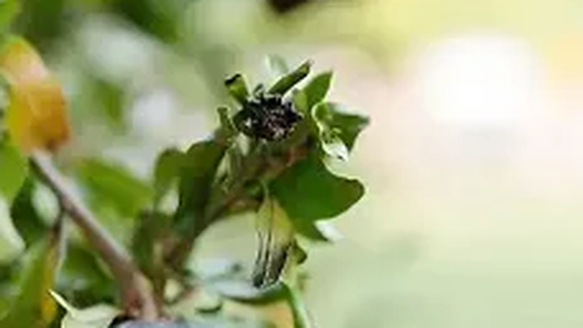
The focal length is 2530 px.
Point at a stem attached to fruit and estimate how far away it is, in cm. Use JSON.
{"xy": [101, 244], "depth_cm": 63.3}
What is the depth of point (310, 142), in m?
0.580
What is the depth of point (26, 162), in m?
0.654
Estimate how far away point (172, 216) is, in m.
0.635
